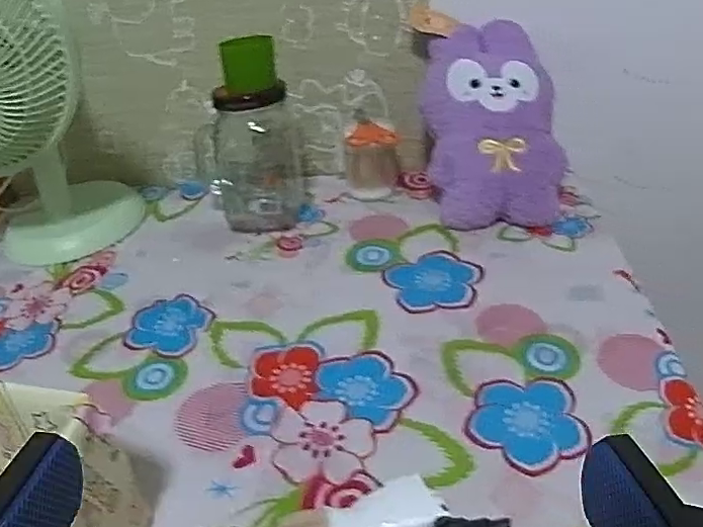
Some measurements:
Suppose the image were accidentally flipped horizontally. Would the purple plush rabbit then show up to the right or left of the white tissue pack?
left
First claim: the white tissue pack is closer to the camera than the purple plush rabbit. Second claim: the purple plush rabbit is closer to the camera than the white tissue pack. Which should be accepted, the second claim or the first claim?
the first claim
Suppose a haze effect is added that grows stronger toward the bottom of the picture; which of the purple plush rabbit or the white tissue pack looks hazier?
the white tissue pack
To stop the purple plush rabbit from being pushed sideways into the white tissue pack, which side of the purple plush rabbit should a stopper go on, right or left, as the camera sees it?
left
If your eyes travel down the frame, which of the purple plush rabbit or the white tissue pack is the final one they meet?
the white tissue pack
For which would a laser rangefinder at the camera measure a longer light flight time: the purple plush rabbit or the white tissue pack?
the purple plush rabbit
